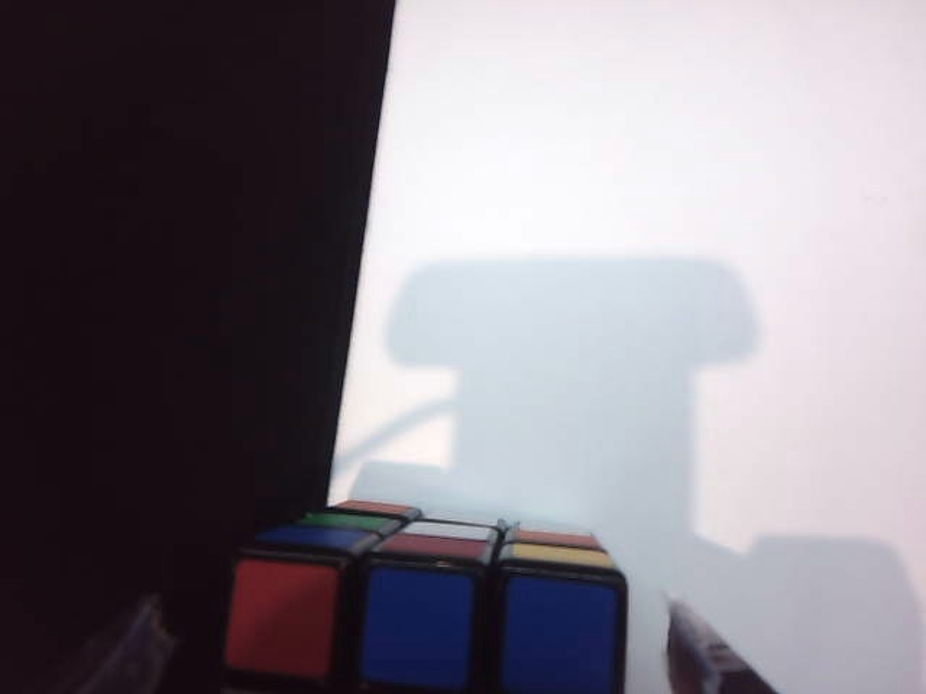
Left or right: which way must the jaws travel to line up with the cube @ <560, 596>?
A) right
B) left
A)
